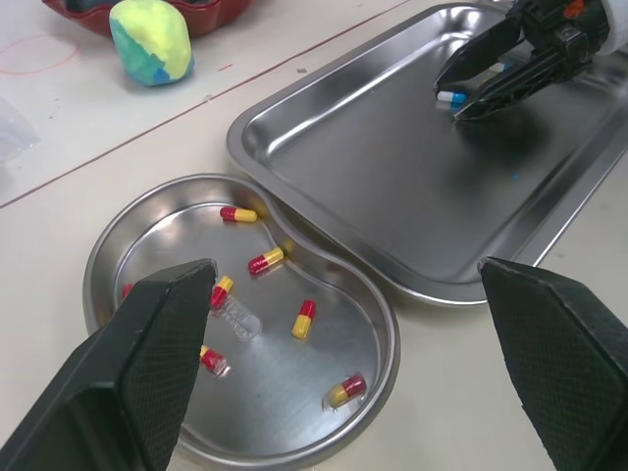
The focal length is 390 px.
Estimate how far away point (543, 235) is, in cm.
19.6
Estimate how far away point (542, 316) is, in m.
0.074
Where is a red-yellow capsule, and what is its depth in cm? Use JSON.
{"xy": [308, 309], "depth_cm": 19.5}
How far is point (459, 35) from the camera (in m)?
0.374
